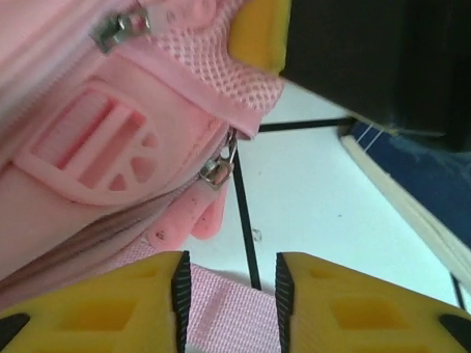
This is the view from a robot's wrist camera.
Is the horizontal gap from the bag seen at (48, 150) to the right edge bigger than half the image width?
Options: no | yes
yes
Assuming x increases rightward, does the bag seen at (48, 150) have a smaller x-coordinate than the image's centre pixel?
Options: no | yes
yes
